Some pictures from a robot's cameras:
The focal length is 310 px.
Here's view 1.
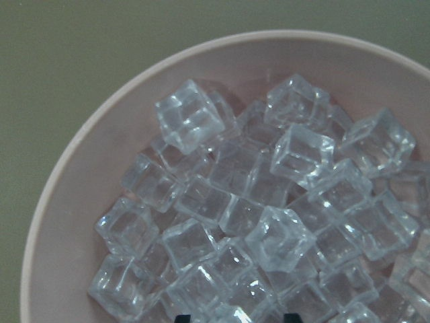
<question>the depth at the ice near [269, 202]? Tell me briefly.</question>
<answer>Maybe 161 millimeters.</answer>
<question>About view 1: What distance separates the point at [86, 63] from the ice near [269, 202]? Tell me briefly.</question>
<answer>Roughly 167 millimeters.</answer>
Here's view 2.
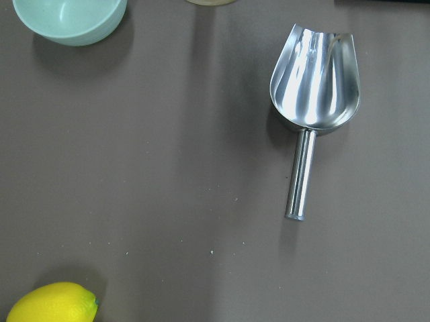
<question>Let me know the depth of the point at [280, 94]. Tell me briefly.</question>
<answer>Roughly 345 millimeters.</answer>
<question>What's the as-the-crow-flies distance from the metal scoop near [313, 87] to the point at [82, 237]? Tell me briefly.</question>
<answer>Somewhere around 319 millimeters.</answer>
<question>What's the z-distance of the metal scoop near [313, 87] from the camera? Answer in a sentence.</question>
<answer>The depth is 357 millimeters.</answer>
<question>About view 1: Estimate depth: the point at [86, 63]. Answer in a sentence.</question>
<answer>Its depth is about 228 millimeters.</answer>
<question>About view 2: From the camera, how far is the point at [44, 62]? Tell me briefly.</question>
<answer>Looks like 405 millimeters.</answer>
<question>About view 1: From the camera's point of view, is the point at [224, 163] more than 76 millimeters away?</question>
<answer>yes</answer>
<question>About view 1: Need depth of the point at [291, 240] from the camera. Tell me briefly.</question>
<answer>Close to 156 millimeters.</answer>
